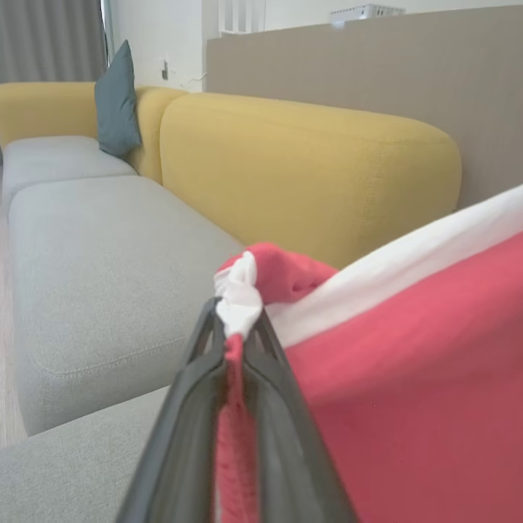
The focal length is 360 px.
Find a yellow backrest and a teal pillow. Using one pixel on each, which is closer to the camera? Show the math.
Yellow backrest: pixel (317, 179), depth ≈ 73.0 cm
Teal pillow: pixel (117, 120), depth ≈ 167.2 cm
Comparison: 73.0 < 167.2
Closer to the camera: yellow backrest
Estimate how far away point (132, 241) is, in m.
0.882
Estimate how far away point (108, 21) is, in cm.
293.5
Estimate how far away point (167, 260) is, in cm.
80.4
